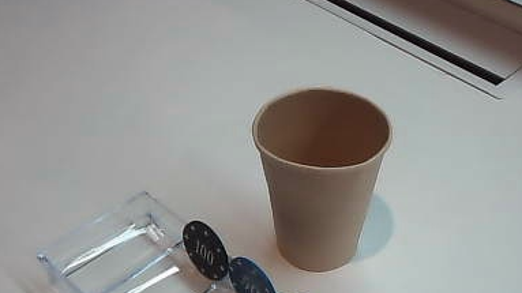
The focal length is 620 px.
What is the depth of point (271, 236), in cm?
40.7
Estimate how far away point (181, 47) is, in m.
0.559
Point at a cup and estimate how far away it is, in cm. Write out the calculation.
Position in the image: (322, 139)
Edges: (311, 89), (350, 257)
Size in the image = sqrt((350 - 311)^2 + (257 - 89)^2) = 172 px
Real size ≈ 10.5 cm
Depth = focal length * real size / size in the image = 620 * 10.5 / 172 = 37.8 cm
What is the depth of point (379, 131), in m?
0.347
